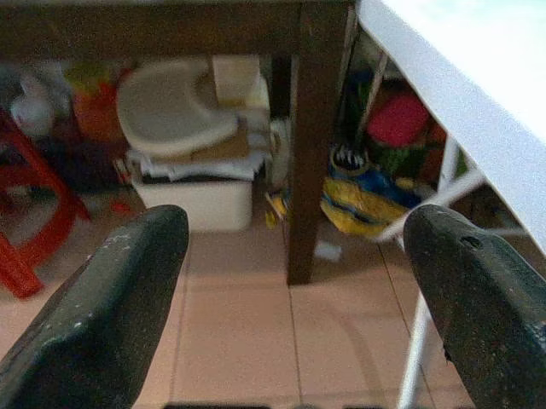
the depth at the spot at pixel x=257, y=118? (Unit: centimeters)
Roughly 101.5 centimeters

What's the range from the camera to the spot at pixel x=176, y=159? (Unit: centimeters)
Roughly 89.2 centimeters

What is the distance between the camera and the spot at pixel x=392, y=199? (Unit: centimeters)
Roughly 88.1 centimeters

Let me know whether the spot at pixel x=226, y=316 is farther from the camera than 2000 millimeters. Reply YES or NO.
NO

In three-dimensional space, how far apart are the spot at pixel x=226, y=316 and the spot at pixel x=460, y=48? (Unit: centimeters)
Roughly 78.1 centimeters

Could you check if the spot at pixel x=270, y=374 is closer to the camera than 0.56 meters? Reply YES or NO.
NO

